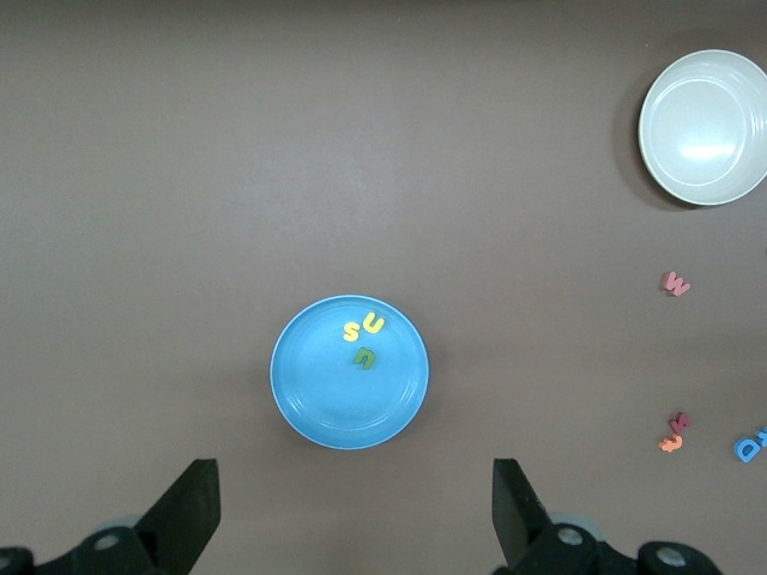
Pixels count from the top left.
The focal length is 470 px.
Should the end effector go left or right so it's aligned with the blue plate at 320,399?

Left.

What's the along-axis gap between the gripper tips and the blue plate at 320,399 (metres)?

0.427 m.

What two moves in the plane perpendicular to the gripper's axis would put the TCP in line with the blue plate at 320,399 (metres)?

0.077 m left and 0.114 m down.

